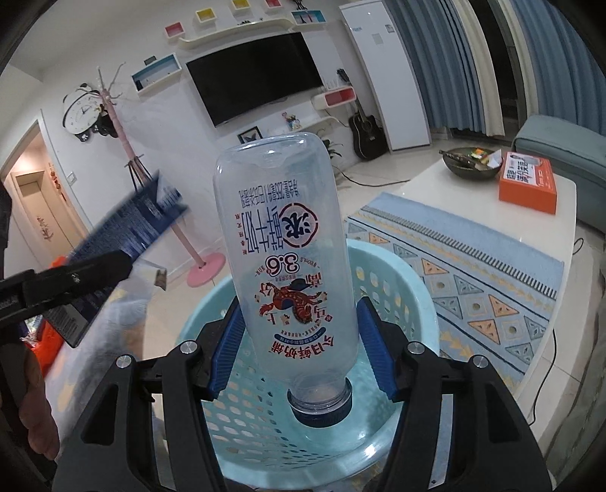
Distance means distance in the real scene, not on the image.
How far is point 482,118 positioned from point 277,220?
2.606 metres

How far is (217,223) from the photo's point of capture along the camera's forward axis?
1905 mm

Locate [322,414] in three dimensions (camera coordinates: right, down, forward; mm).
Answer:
(11, 95, 107)

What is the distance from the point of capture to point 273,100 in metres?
1.710

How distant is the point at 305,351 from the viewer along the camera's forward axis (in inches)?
3.57

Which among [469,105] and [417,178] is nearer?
[417,178]

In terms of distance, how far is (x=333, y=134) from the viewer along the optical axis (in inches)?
84.38

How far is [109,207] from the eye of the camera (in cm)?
139.7

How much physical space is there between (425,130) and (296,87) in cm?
139.1

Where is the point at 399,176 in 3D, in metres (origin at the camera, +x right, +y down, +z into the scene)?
(0.821, -0.594, 1.817)

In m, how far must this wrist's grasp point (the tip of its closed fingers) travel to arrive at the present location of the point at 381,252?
0.135

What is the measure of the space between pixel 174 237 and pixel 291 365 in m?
1.955

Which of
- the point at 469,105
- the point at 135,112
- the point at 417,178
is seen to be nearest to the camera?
the point at 417,178

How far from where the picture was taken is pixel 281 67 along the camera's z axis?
161.3 centimetres

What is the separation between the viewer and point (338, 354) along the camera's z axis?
95mm

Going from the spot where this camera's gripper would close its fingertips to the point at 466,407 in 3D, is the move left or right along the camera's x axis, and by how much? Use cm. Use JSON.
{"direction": "right", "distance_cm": 4.8}

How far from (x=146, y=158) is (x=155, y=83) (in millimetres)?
613

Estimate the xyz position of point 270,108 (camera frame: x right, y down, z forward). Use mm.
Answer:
(-286, -1203, 1781)

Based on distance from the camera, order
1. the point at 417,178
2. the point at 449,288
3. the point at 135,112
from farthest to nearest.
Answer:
the point at 135,112 > the point at 417,178 > the point at 449,288

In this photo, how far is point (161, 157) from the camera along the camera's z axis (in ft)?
4.881

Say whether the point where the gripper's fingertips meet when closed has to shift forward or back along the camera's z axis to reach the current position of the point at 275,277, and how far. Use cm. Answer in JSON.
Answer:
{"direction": "back", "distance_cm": 4.4}

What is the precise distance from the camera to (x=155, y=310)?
1.578 metres

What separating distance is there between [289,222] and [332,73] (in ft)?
8.402

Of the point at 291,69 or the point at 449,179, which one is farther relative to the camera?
the point at 291,69

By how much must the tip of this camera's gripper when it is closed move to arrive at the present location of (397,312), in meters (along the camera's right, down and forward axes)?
(0.100, 0.034, 0.100)

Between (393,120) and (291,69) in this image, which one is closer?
(291,69)

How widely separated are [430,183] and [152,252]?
6.521ft
